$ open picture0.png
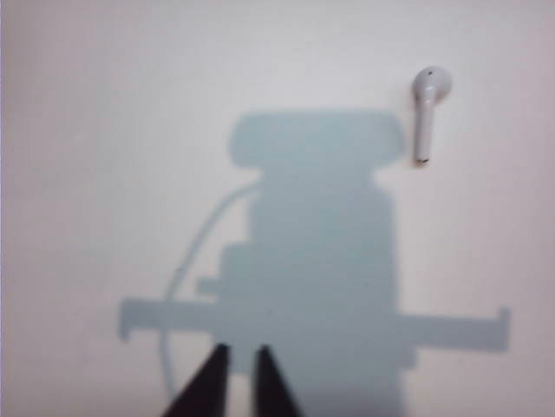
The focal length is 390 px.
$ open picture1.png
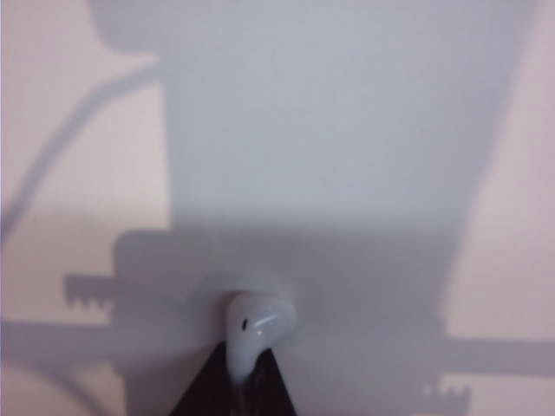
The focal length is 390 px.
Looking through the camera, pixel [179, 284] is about 4.1 in away.
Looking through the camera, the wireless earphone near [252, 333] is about 3.9 in away.
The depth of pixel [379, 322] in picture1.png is 4.1 in.
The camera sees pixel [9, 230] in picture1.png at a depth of 4.0 in.
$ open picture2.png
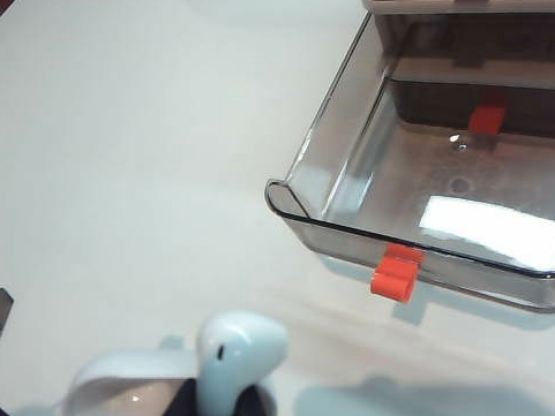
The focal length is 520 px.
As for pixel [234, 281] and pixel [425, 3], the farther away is pixel [234, 281].
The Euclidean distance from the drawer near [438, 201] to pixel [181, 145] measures 8.5 in.
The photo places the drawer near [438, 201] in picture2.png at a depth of 12.4 in.
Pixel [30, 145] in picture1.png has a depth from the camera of 3.8 in.
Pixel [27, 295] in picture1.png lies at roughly 4.2 in from the camera.
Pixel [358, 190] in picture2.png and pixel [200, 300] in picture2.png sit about 4.9 in from each other.
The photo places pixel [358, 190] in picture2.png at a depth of 13.4 in.
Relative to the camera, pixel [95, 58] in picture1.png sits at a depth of 3.6 in.
